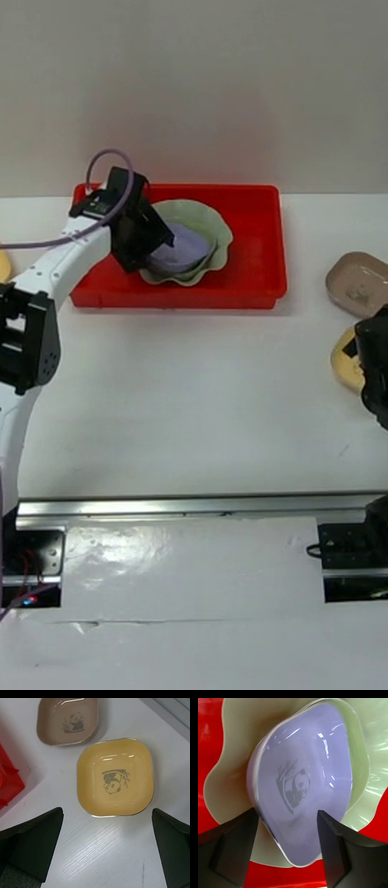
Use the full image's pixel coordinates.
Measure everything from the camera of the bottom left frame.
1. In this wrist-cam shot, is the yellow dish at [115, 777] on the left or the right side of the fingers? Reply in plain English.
With respect to the fingers, the yellow dish at [115, 777] is located on the right.
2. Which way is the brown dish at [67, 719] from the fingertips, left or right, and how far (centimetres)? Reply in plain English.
Measured sideways from the fingers, the position of the brown dish at [67, 719] is 10.2cm left.
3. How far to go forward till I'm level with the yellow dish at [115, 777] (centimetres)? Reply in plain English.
In the gripper's forward direction, the gap from the tips to the yellow dish at [115, 777] measures 14.5cm.
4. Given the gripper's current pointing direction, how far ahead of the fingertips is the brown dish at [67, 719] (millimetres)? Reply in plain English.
To be level with the brown dish at [67, 719], the gripper must still advance 283mm.
